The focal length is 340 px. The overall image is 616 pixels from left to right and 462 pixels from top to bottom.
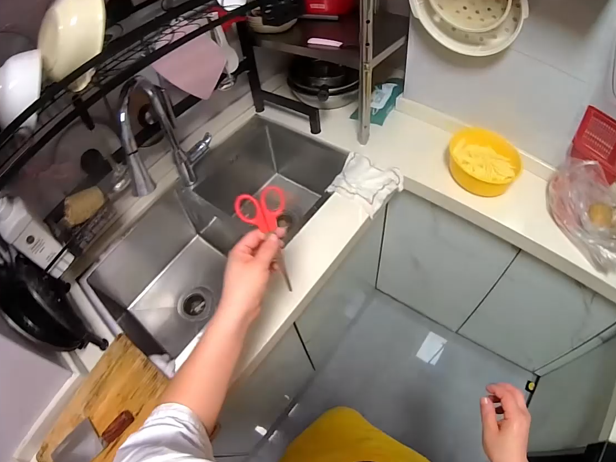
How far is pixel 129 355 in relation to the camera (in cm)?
62.1

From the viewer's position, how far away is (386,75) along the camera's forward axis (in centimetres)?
114.3

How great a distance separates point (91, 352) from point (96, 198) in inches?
14.46

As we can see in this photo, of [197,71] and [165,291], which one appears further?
[165,291]

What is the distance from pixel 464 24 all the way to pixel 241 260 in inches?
30.31

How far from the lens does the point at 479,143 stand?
847mm

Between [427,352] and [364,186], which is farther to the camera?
[427,352]

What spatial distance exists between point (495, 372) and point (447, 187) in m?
0.889

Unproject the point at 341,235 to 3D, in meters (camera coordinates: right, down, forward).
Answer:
(0.075, 0.010, 0.764)

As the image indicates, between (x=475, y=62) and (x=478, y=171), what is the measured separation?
0.304 meters

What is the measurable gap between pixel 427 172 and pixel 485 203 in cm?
24.2

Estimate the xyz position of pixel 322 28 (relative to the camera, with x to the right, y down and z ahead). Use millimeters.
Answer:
(37, -619, 910)

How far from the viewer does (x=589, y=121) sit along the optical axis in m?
0.817

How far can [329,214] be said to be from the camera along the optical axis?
0.807m

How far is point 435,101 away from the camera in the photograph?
0.907m

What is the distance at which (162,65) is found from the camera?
0.742 m

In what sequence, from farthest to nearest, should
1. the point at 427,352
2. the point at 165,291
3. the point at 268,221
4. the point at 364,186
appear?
1. the point at 427,352
2. the point at 165,291
3. the point at 364,186
4. the point at 268,221

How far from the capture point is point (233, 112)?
1.065 meters

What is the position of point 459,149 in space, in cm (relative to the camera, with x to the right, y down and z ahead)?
(41.2, -22.3, 85.1)

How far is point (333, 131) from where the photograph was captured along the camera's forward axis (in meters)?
1.046

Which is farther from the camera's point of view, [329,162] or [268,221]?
[329,162]

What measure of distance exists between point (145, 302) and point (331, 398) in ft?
3.118

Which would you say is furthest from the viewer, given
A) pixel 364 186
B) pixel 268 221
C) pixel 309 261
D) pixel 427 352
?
pixel 427 352
